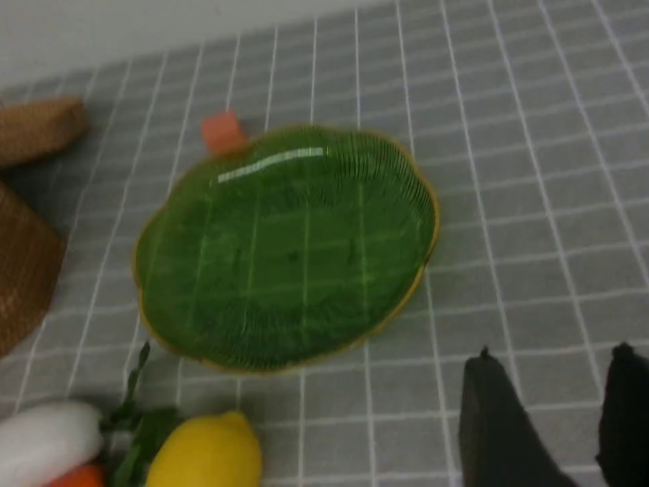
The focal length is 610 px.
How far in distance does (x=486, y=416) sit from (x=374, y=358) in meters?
0.363

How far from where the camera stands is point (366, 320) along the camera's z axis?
0.465 meters

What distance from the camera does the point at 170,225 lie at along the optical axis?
54.0cm

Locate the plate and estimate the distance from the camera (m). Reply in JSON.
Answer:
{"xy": [288, 270], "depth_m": 0.522}

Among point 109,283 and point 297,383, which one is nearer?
point 297,383

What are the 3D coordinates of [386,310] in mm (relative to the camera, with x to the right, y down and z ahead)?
(46, 50, 451)

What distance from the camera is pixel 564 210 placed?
18.98 inches

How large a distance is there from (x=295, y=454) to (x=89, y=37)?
2.070 feet

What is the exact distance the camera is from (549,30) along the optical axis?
0.620m

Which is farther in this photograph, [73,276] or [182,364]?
[73,276]

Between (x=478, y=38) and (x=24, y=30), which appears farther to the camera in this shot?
(x=24, y=30)

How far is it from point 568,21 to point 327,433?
469 millimetres

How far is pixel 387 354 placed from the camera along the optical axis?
1.471ft

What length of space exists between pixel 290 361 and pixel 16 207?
288 millimetres

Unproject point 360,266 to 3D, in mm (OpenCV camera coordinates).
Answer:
(30, 19, 500)

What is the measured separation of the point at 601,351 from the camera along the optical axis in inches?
15.94

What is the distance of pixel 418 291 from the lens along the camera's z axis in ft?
1.554

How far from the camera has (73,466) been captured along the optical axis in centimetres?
42.3
